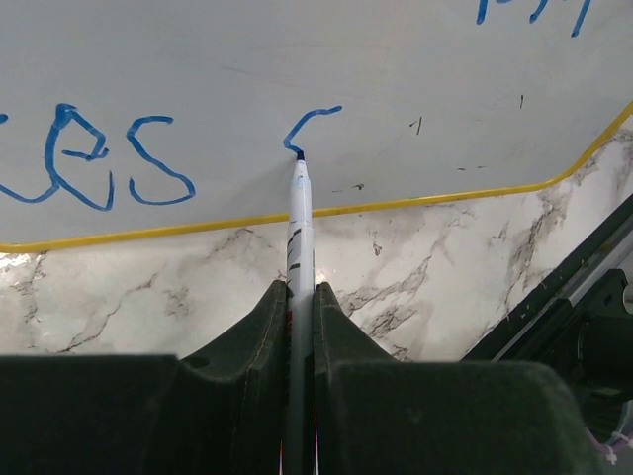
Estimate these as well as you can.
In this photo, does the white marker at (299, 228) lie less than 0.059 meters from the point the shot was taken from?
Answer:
No
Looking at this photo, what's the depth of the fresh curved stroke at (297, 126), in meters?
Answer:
0.142
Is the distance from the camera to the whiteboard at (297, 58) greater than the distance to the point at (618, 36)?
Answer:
No
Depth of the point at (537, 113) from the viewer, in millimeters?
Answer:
169
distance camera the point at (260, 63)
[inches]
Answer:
4.6
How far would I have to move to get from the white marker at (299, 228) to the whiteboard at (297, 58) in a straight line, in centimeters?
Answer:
5.5
